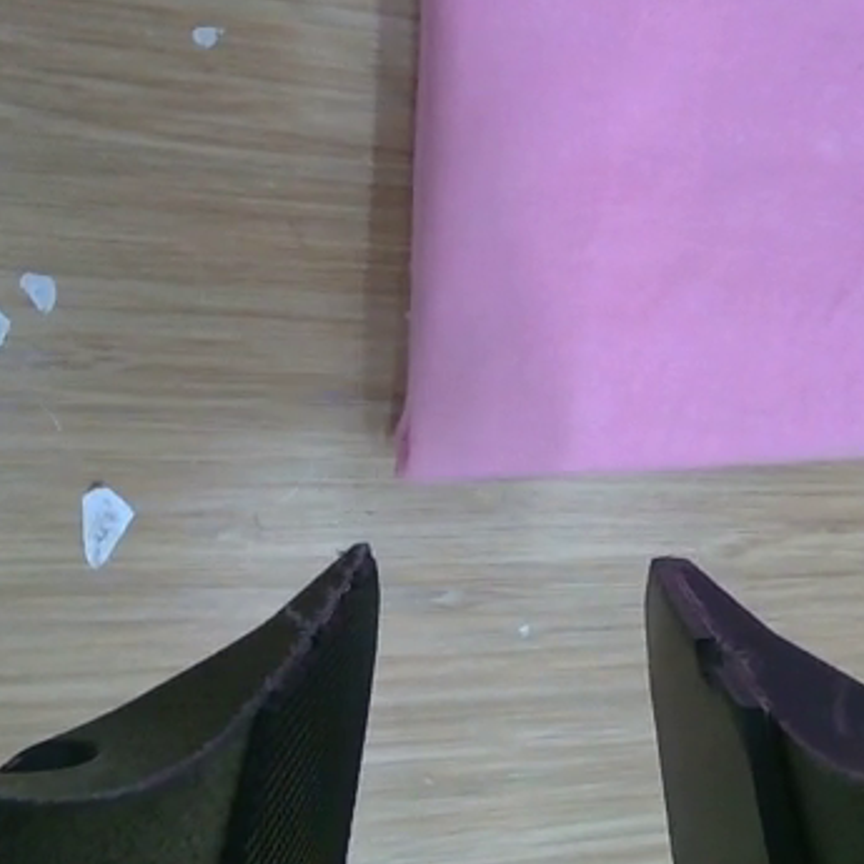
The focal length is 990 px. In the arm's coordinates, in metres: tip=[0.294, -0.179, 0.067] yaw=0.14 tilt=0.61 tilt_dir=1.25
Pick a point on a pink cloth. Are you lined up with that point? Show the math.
Pink cloth: pixel (825, 151)
Where the gripper would land if lowered straight down: (452, 478)
Error right in the image: about 0.075 m
Error up in the image: about 0.059 m
Image right, in the arm's axes = (cos(yaw), sin(yaw)) = (cos(0.14), sin(0.14)) = (0.990, 0.140)
Image up, in the arm's axes = (-sin(yaw), cos(yaw)) = (-0.140, 0.990)
Move = error right * image right + error up * image up = 0.075 * (0.990, 0.140) + 0.059 * (-0.140, 0.990) = (0.066, 0.069) m
Target = tip + move = (0.294, -0.179) + (0.066, 0.069) = (0.360, -0.110) m
Distance to move = sqrt(0.066^2 + 0.069^2) = 0.095 m
Lined up (within 0.02 m)? 0.095 >= 0.02, so no
